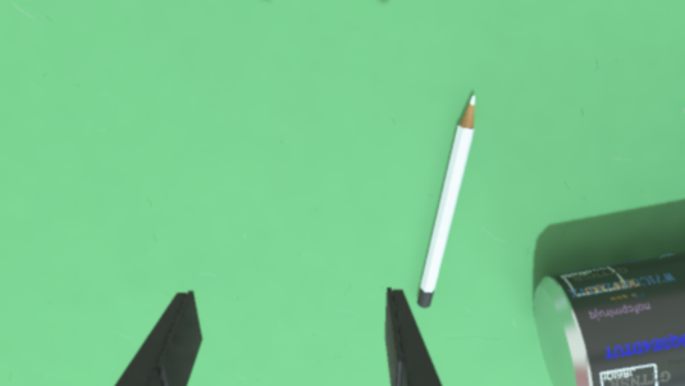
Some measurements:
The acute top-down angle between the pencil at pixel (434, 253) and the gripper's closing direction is 83°.
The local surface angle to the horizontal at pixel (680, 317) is 51°.
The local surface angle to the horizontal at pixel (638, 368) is 21°.
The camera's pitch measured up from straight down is 26°.
